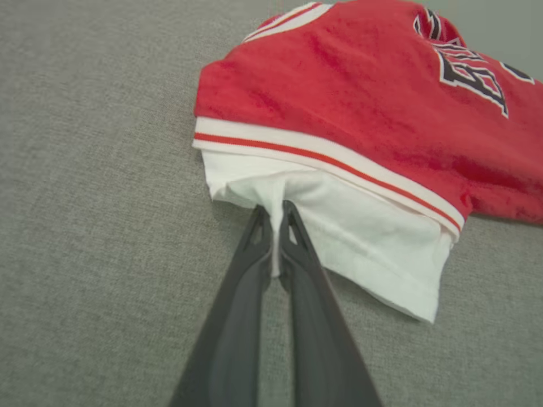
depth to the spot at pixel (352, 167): 0.16 m.
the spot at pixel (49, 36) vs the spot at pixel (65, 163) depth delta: 0.04 m.
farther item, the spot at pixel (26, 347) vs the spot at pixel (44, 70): The spot at pixel (44, 70).
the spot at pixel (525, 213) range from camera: 0.18 m.
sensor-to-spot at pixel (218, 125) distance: 0.15 m.
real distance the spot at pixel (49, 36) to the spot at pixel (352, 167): 0.21 m.
